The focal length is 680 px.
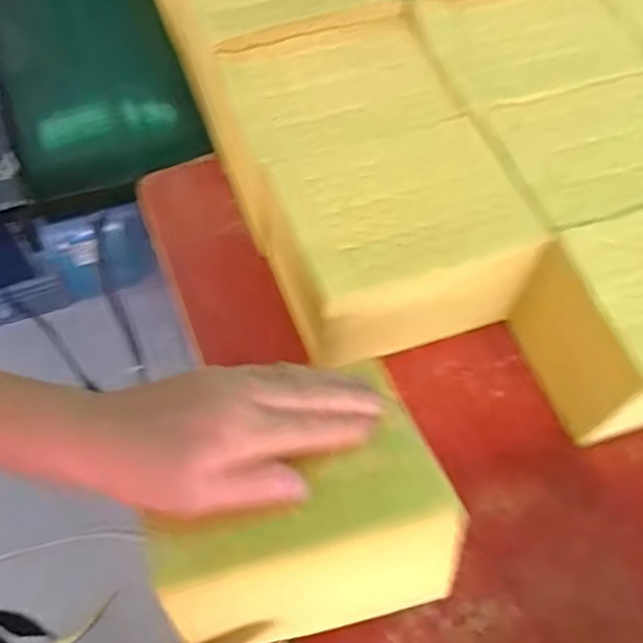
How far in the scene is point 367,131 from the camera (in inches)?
20.40

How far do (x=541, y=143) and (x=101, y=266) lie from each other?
0.800m

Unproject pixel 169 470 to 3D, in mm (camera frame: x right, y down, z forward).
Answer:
(-79, 77, 338)

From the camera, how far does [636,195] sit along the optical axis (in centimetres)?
50.7

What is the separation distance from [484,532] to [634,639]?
11.1 centimetres

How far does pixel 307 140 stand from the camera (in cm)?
51.0

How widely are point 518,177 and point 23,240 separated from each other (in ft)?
1.353

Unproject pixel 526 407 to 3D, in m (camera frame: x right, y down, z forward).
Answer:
(0.151, 0.068, 0.527)

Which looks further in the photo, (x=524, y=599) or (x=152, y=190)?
(x=152, y=190)

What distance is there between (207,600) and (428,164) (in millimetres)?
334

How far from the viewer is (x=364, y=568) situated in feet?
1.199

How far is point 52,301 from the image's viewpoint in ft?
3.865

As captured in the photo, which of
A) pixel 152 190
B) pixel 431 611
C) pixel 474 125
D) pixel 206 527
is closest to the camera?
pixel 206 527

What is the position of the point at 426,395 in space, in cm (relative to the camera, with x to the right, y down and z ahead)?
(7.8, 6.0, 53.5)

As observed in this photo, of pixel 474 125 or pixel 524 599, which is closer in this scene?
pixel 524 599

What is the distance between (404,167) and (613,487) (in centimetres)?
27.0

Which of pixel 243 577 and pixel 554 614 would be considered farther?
pixel 554 614

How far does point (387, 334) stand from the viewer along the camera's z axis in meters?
0.515

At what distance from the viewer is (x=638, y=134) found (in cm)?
53.9

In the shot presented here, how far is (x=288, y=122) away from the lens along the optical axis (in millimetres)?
524

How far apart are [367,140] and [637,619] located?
37.3cm

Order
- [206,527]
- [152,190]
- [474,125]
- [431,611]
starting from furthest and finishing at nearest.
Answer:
[152,190] > [474,125] > [431,611] > [206,527]

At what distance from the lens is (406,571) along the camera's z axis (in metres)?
0.380
